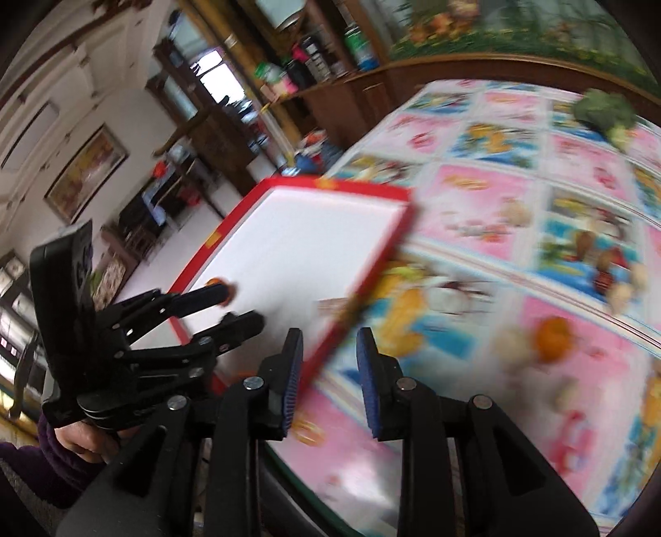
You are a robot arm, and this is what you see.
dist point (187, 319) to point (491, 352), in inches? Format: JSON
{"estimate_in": 13.7}
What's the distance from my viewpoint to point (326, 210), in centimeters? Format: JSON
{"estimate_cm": 31.3}
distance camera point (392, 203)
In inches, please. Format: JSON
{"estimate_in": 10.7}
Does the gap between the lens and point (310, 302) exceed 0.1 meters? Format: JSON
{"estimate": true}
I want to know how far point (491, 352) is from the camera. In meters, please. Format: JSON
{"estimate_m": 0.145}
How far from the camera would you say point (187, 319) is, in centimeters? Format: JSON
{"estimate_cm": 30.8}
